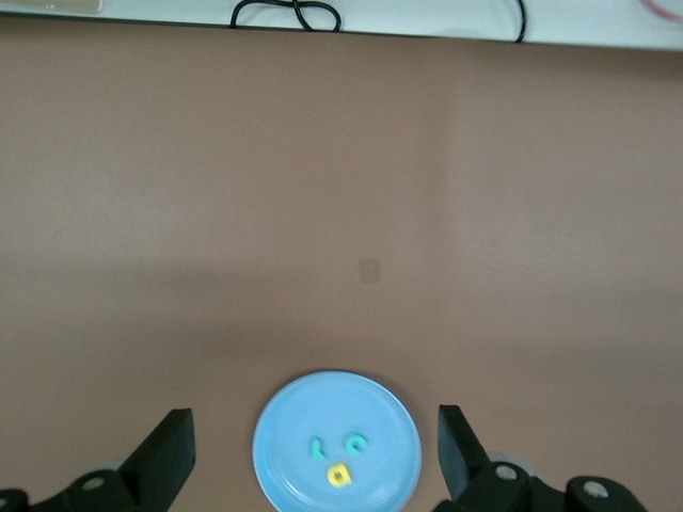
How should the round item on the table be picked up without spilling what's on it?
Grip it gently by the rim and keep it level as you lift.
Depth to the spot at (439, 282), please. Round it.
50 cm
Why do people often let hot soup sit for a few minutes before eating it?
It lets the soup cool so it doesn't burn their mouth.
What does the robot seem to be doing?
It seems to be moving small colourful pieces onto or off a plate.
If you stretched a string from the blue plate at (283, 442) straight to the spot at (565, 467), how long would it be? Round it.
35 cm
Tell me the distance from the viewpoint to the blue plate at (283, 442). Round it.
51 cm
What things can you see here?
Blue plate, small teal and yellow pieces, black gripper fingers, brown surface, cables
